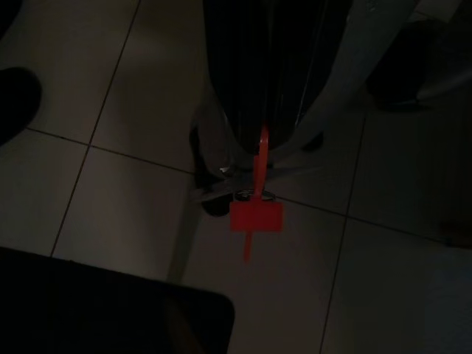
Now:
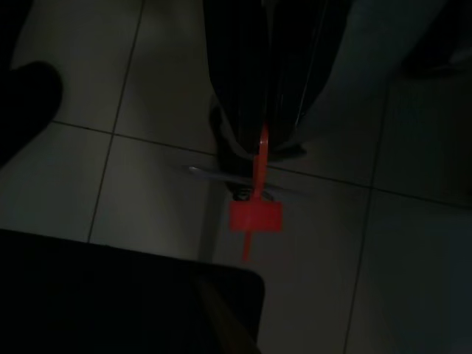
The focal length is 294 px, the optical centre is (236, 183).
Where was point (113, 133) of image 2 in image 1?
[90, 145]
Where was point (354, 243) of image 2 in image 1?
[328, 272]
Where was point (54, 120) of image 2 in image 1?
[28, 127]
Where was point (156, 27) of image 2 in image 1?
[144, 45]
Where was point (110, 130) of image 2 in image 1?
[87, 142]
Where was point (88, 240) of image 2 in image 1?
[51, 255]
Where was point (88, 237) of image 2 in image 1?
[52, 251]
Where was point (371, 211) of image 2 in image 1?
[345, 240]
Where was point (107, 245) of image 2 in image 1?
[71, 260]
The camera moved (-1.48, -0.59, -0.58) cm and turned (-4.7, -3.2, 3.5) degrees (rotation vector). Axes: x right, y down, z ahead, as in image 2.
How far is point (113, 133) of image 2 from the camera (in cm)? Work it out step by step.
Match in image 1: (90, 145)
Lens distortion: small
Without the rotation = (90, 145) rotated by (4.7, 3.2, -3.5) degrees = (106, 130)
Shift in x = 106 - 113 = -7 px, too small to triangulate
Estimated depth ≈ 65.4 cm
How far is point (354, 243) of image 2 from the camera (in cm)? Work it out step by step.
Match in image 1: (328, 272)
Lens distortion: small
Without the rotation = (328, 272) rotated by (4.7, 3.2, -3.5) degrees = (349, 242)
Shift in x = 349 - 354 = -5 px, too small to triangulate
Estimated depth ≈ 70.3 cm
